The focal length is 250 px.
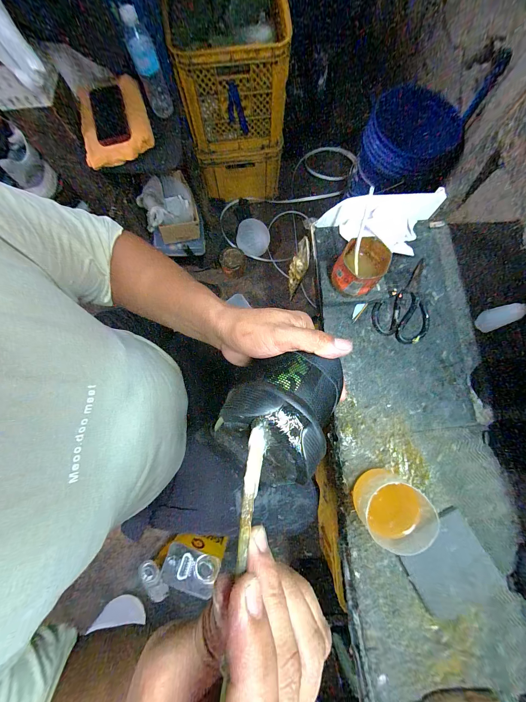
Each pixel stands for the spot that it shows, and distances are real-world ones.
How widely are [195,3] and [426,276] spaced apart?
0.807 meters

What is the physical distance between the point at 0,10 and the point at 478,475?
3.672 ft

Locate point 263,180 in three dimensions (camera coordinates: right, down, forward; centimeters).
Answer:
(0.4, -75.5, 110.2)

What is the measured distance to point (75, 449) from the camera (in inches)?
8.61

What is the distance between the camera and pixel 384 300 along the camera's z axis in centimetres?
47.4

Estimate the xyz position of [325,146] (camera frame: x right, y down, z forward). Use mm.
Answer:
(272, -891, 1085)

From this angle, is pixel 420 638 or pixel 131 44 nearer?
pixel 420 638

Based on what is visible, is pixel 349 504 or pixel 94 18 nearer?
pixel 349 504

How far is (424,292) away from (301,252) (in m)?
0.266

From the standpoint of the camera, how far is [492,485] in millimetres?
408

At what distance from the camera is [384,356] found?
1.518ft

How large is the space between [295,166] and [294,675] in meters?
1.441

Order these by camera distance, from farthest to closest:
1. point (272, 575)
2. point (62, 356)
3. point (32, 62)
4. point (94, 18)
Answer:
point (94, 18)
point (32, 62)
point (62, 356)
point (272, 575)

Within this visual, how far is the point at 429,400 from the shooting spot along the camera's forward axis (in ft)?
1.464

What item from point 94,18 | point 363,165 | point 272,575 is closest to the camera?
point 272,575

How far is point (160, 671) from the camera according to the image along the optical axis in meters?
0.113

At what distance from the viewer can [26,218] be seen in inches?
8.61

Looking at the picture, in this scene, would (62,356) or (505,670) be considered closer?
(62,356)

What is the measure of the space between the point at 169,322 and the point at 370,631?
536mm

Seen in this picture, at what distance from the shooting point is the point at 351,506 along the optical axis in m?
0.411

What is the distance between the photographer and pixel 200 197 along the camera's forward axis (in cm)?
109.3

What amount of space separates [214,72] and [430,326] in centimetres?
94.0

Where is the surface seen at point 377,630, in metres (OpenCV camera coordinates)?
(0.171, 0.417, 0.371)
